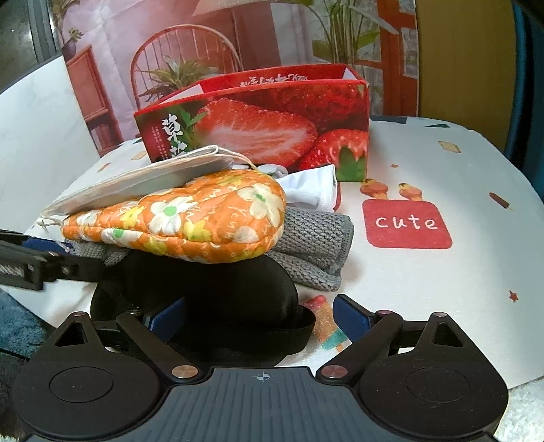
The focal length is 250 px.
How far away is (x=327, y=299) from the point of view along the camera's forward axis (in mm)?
195

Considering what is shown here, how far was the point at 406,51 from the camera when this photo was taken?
46.6 centimetres

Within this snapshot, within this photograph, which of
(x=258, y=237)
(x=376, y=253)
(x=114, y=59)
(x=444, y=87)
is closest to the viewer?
(x=258, y=237)

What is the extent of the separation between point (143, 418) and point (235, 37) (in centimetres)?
80.8

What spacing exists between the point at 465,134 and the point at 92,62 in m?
1.224

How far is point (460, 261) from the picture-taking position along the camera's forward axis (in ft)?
0.616

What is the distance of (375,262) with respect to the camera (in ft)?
0.696

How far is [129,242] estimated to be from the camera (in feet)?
0.513

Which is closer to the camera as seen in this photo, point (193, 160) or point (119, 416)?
point (119, 416)

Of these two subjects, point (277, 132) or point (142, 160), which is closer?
point (277, 132)

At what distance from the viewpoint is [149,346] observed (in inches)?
2.65

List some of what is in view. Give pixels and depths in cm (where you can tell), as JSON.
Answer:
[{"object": "white cloth", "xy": [313, 193], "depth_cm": 23.8}, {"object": "black cloth", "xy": [218, 289]}, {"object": "table", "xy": [442, 163], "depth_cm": 31.9}, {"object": "grey knitted cloth", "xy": [316, 238], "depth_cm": 19.0}, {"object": "orange flowered mitt", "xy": [190, 217], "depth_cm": 13.9}]

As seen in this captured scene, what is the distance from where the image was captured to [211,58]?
621 mm

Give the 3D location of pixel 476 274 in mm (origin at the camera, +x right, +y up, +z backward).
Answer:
(203, -35, -172)

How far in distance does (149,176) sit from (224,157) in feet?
0.191

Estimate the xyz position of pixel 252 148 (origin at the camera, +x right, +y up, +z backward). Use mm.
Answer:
(-9, 112, -311)

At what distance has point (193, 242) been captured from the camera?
0.444 ft

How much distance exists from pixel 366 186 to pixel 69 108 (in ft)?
4.451
